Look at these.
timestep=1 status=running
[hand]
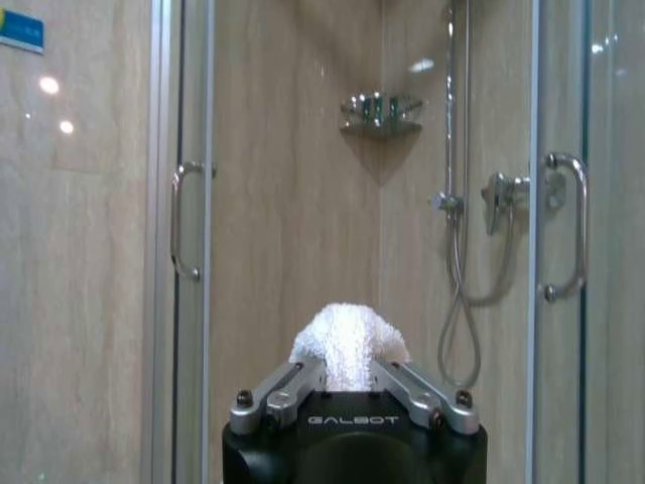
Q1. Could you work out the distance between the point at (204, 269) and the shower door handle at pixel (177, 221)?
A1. around 76 mm

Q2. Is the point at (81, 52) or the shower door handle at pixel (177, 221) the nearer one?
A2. the shower door handle at pixel (177, 221)

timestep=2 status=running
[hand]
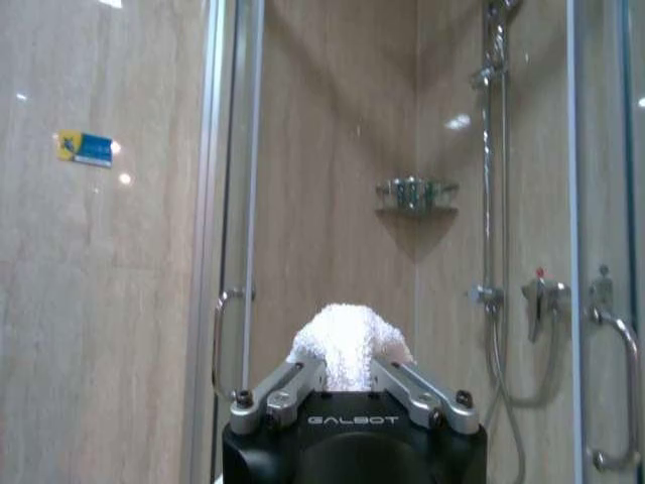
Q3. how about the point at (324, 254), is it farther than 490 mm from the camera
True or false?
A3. true

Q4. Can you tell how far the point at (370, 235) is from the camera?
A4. around 1267 mm

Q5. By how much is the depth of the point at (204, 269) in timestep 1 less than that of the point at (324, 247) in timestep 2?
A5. 615 mm

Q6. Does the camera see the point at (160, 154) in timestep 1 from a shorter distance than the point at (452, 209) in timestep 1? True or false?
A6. true

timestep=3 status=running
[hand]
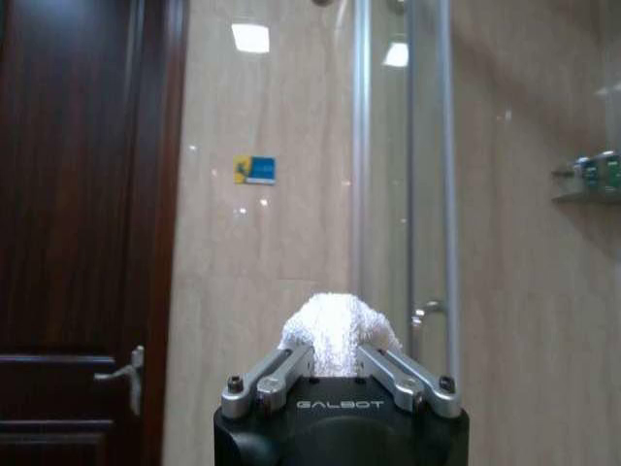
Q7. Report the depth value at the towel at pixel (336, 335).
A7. around 182 mm

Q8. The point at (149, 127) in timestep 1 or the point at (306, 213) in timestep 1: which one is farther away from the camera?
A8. the point at (306, 213) in timestep 1

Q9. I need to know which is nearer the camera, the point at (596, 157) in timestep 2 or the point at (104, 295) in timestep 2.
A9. the point at (596, 157) in timestep 2

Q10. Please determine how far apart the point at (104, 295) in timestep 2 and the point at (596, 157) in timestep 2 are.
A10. around 1060 mm

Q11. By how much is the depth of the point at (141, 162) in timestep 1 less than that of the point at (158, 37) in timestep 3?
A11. 139 mm

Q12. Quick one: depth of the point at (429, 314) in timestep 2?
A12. around 1256 mm

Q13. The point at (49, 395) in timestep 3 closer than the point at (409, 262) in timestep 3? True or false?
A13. false

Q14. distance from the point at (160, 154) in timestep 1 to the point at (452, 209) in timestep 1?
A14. around 870 mm

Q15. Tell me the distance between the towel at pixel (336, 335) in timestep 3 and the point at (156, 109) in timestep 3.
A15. around 1039 mm

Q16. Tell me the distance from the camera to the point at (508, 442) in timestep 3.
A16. around 899 mm

